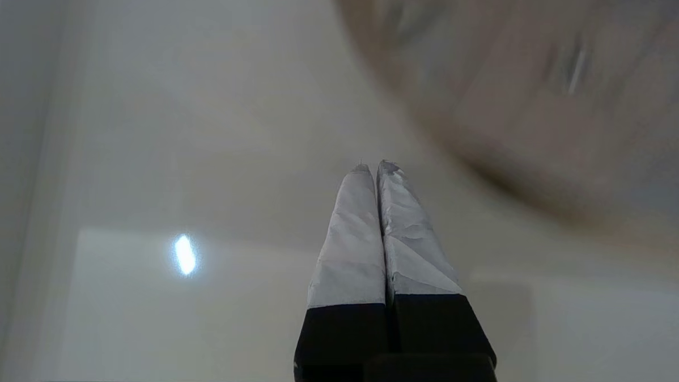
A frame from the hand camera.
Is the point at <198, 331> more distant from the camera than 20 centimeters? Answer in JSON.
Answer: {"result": false}
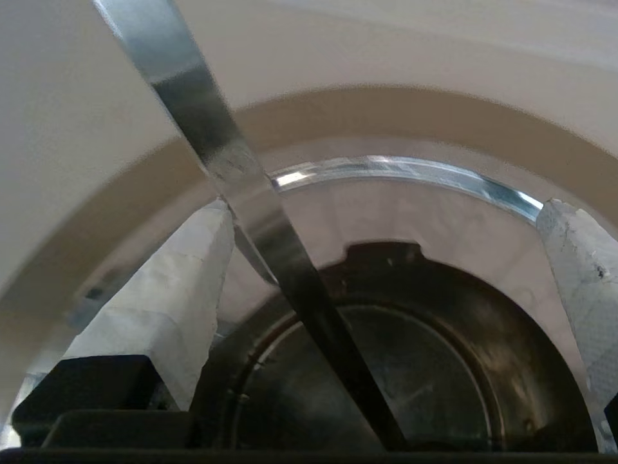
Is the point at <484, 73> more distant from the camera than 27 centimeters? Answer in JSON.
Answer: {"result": false}
